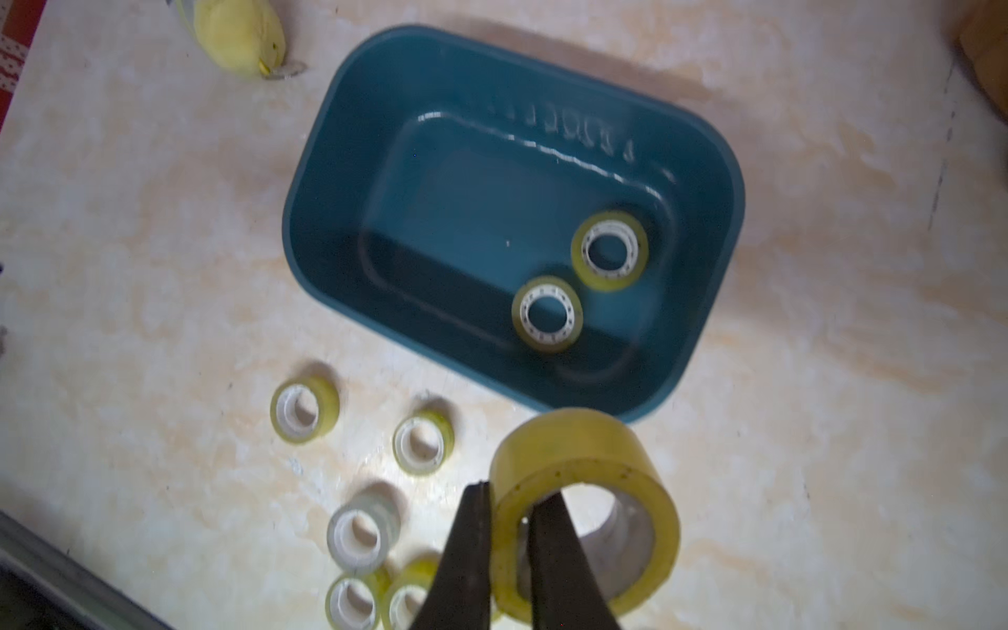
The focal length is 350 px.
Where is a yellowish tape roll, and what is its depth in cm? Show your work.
Position in the image: (302, 421)
Endpoints: (271, 416), (339, 404)
Size in pixels = √((339 − 271)² + (416 − 404)²) = 69 px
Physical size ≈ 5.1 cm
Depth = focal length × physical size / size in pixels = 350 × 5.1 / 69 = 25.9 cm
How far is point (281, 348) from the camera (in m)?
0.286
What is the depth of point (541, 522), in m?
0.078
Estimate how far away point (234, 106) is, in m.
0.307
